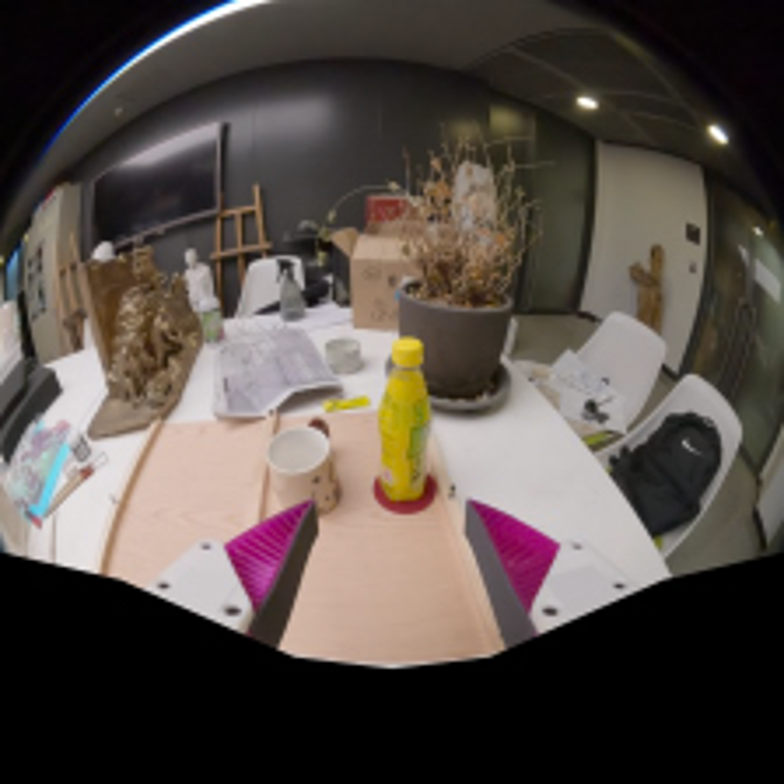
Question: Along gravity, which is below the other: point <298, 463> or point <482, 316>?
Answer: point <298, 463>

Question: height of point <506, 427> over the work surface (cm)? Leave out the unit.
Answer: 0.0

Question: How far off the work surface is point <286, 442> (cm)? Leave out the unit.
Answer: 7.8

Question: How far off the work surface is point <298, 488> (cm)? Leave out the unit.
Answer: 6.7

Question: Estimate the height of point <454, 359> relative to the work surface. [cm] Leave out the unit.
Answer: 10.7

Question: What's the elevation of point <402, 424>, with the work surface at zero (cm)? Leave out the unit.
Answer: 14.6

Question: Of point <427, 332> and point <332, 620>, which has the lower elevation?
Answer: point <332, 620>

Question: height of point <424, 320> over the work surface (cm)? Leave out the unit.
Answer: 17.1

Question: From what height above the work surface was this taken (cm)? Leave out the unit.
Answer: 36.7

